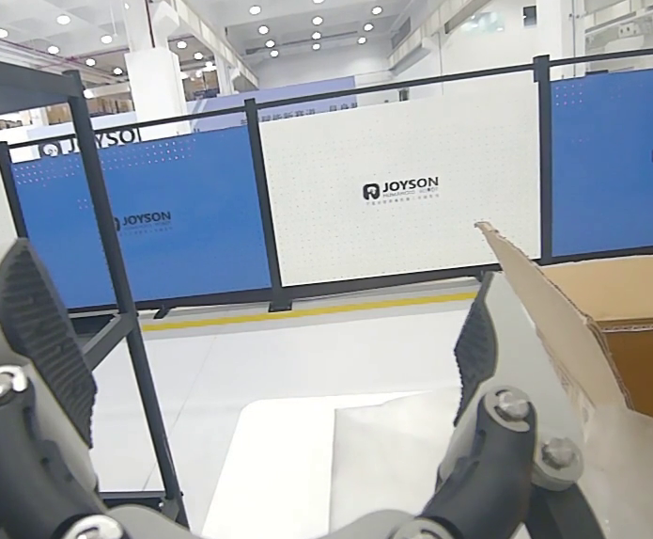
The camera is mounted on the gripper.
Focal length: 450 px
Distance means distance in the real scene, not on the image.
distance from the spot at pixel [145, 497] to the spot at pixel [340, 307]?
around 192.5 centimetres
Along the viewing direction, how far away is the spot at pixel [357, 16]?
around 583.8 centimetres
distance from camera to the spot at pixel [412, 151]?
around 241.9 centimetres
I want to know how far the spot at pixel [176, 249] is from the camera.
around 250.5 centimetres
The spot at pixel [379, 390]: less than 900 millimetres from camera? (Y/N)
N
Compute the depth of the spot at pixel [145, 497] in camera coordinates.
around 74.5 centimetres
